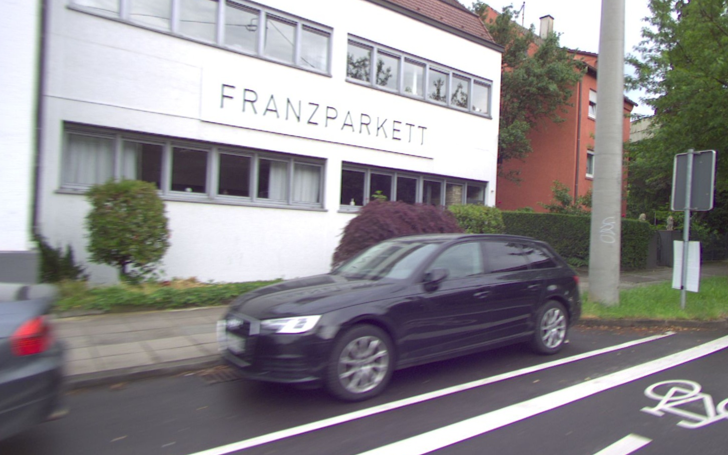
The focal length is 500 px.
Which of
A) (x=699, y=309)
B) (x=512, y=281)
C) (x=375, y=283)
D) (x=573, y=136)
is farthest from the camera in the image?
(x=573, y=136)

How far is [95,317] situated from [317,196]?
8971mm

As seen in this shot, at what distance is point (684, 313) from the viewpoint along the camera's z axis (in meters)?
7.66

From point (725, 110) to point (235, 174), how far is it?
16.1 m

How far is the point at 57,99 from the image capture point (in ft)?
37.6

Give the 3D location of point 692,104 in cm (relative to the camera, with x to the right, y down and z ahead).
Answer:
(693, -250, 992)

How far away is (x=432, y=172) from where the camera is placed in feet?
57.6

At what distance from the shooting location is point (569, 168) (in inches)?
874

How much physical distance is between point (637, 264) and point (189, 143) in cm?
1447

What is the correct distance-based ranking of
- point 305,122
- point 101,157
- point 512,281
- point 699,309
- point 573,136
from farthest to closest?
point 573,136, point 305,122, point 101,157, point 699,309, point 512,281

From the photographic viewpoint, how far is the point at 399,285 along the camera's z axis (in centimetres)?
472

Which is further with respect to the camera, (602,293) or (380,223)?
(380,223)

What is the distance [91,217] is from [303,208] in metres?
6.07

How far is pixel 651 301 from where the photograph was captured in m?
8.33

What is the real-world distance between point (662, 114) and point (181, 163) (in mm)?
15826

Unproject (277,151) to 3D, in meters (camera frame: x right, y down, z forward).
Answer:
(-2.44, -2.08, 14.38)

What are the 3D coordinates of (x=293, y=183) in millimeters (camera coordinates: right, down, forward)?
(-2099, -1299, 15214)

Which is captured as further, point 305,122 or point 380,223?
point 305,122

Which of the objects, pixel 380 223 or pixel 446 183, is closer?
pixel 380 223

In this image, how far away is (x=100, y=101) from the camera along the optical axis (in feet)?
39.0

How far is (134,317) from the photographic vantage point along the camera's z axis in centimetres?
730

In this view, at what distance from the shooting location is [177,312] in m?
7.64

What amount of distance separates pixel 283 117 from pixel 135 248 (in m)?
5.85
